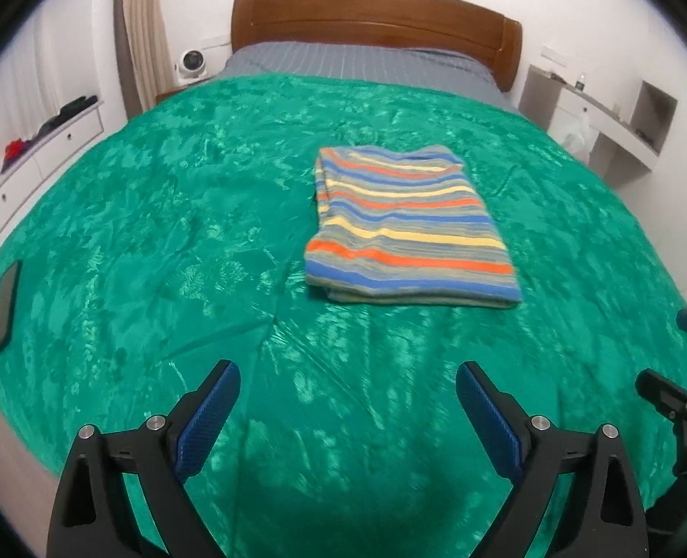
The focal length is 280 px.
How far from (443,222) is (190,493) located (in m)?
0.304

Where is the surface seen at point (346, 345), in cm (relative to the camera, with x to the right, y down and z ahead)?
(0.2, 4.6, 19.1)

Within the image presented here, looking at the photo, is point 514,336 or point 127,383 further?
point 514,336

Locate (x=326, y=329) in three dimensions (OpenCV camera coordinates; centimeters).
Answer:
(-1.2, 3.6, 19.8)

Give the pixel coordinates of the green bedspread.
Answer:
(167,237)

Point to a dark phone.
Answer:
[4,306]

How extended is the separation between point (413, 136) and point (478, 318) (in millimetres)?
389

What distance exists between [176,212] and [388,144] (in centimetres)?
33.4

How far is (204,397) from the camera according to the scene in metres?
0.079

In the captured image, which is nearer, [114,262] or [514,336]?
[514,336]

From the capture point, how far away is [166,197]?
30.1cm

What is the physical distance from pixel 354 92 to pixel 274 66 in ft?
2.058

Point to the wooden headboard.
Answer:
(373, 24)

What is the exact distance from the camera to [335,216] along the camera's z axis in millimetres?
241

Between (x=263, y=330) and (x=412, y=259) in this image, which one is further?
(x=412, y=259)

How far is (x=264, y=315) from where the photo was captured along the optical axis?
0.202m

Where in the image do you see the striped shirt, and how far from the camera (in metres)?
(406, 223), 0.250 metres

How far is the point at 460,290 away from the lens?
0.213m

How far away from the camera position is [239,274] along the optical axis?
0.739ft

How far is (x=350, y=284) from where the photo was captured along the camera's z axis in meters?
0.207

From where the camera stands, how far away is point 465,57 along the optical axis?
3.622 feet
